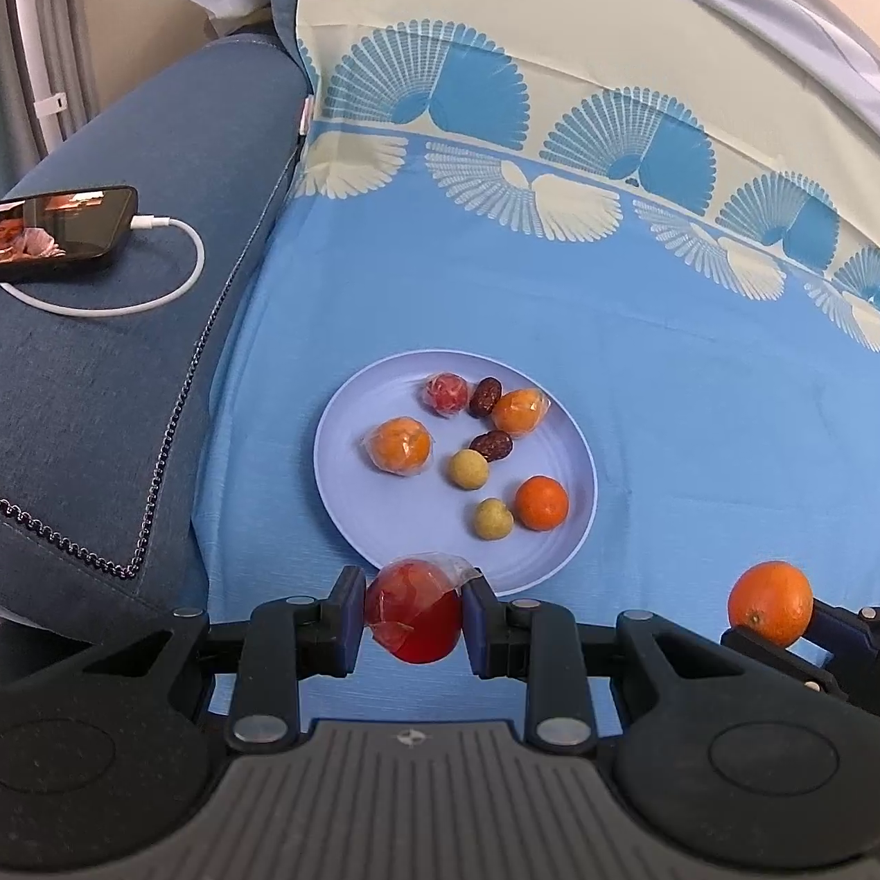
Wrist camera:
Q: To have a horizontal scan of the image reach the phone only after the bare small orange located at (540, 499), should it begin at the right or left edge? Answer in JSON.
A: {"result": "right"}
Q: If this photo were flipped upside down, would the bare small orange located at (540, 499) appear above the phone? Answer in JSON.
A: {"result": "yes"}
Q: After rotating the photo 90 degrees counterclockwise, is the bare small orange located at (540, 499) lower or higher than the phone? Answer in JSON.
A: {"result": "higher"}
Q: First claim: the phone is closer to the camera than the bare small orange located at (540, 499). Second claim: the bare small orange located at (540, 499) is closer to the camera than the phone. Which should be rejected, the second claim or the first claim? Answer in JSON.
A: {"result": "the second claim"}
